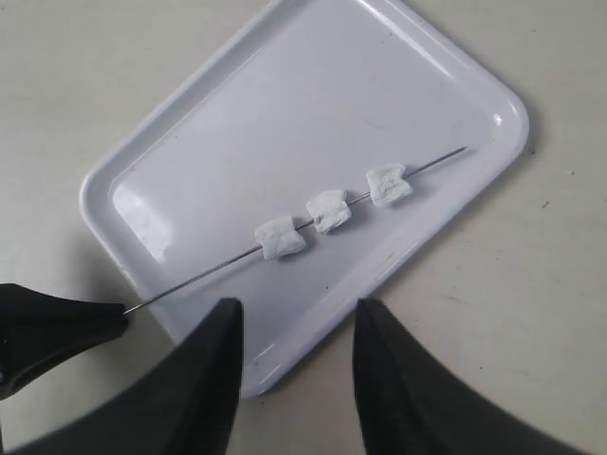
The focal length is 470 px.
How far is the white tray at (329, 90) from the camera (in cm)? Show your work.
Physical size ≈ 23.9 cm
Opposite edges: (175, 284), (441, 35)
Apparent size = √((441 - 175)² + (284 - 35)²) = 364 px
Depth = focal length · physical size / apparent size = 470 · 23.9 / 364 = 30.9 cm
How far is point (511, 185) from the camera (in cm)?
28.6
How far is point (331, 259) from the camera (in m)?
0.297
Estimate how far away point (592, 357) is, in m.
0.261
